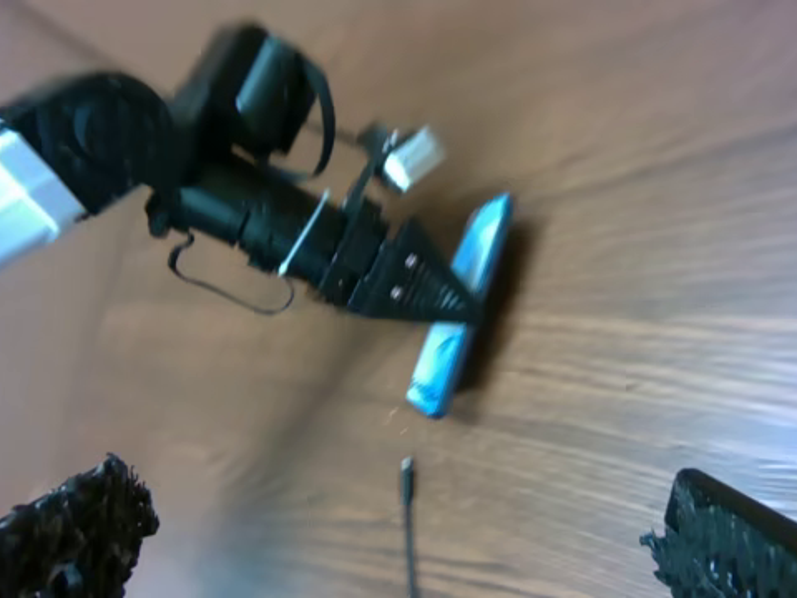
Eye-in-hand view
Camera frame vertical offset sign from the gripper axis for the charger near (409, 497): Down
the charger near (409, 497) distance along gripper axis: 22.9cm
